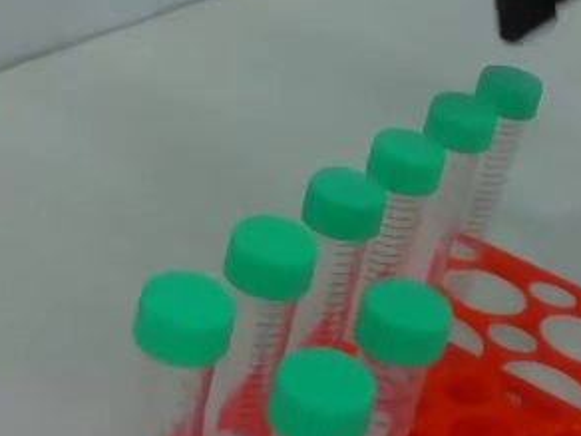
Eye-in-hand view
Which has the larger distance to the camera, the surface at [207, 116] or the surface at [404, 184]?
It's the surface at [207, 116].
I want the one farther from the camera, the surface at [367, 122] or the surface at [2, 395].
The surface at [367, 122] lies farther out.
So how far away from us is the surface at [247, 16] in this picture?
70.9 centimetres, roughly.
Please tell me the depth of the surface at [305, 136] as seen from the camera.
Somewhere near 59.3 centimetres.
How far do you reckon the surface at [213, 84] is from the surface at [305, 136]?
Around 6.2 centimetres.
what depth is the surface at [213, 84] at
Close to 62.3 centimetres.
